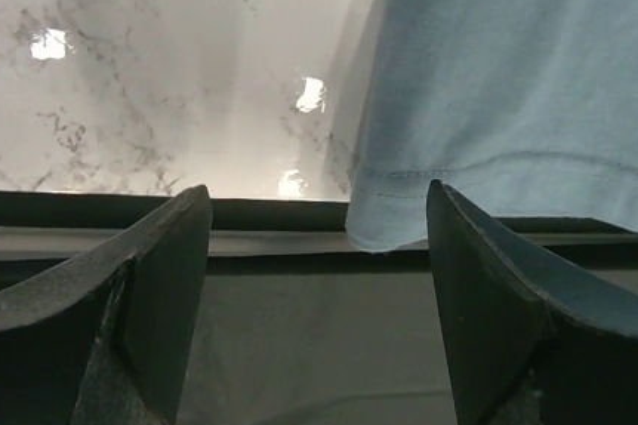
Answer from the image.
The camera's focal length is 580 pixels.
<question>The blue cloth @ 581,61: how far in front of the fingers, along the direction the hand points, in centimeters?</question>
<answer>4.7 cm.</answer>
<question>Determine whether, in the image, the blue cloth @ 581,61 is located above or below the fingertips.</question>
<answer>Above.</answer>
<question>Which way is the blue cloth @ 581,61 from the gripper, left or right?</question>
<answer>Right.</answer>
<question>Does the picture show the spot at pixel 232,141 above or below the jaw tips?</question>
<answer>Above.</answer>
